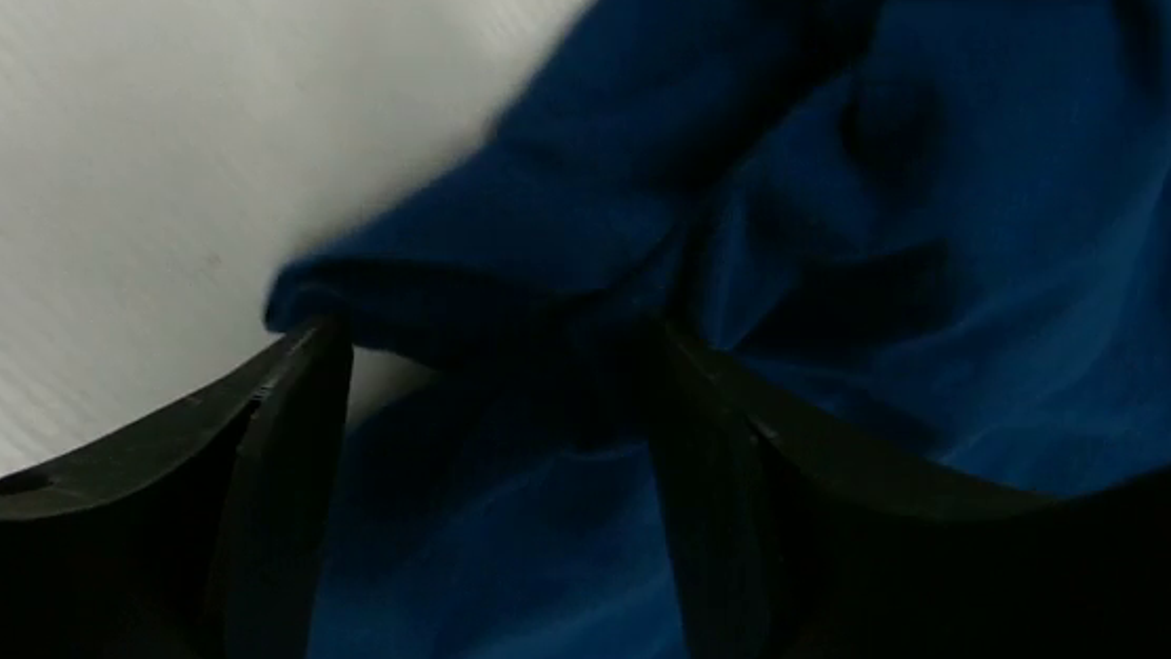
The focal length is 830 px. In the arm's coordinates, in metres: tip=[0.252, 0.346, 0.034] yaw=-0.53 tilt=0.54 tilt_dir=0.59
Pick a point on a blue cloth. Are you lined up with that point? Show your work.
Blue cloth: pixel (849, 135)
Going straight down, the gripper lands at: (467, 289)
Gap right in the picture ≈ 0.076 m
Gap up in the picture ≈ 0.028 m
Picture right, in the arm's axes = (cos(yaw), sin(yaw)) = (cos(-0.53), sin(-0.53)) = (0.863, -0.506)
Picture up, in the arm's axes = (-sin(yaw), cos(yaw)) = (0.506, 0.863)
Move = gap right × picture right + gap up × picture up = 0.076 × (0.863, -0.506) + 0.028 × (0.506, 0.863) = (0.080, -0.014) m
Goal = tip + move = (0.252, 0.346) + (0.080, -0.014) = (0.332, 0.332) m
Length of the move = √(0.080² + (-0.014)²) = 0.081 m
Lined up (within 0.02 m)? 0.081 ≥ 0.02, so no
